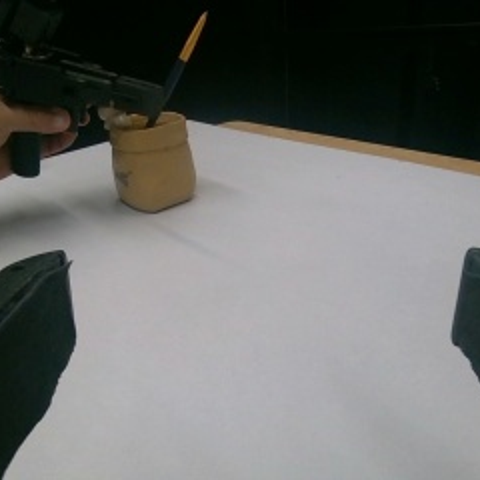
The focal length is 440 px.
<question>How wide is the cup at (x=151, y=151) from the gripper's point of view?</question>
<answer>My estimate is 0.071 m.</answer>
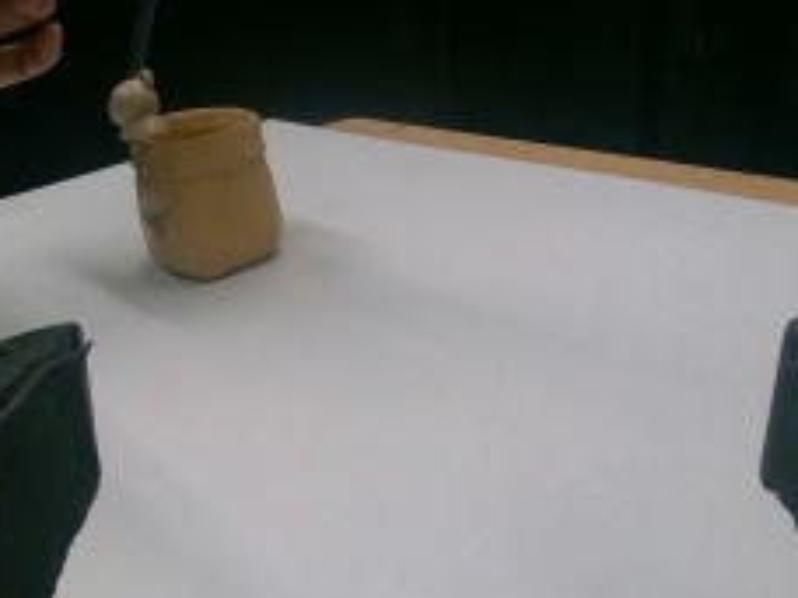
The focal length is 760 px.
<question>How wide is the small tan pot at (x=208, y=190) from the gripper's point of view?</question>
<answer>My estimate is 0.072 m.</answer>
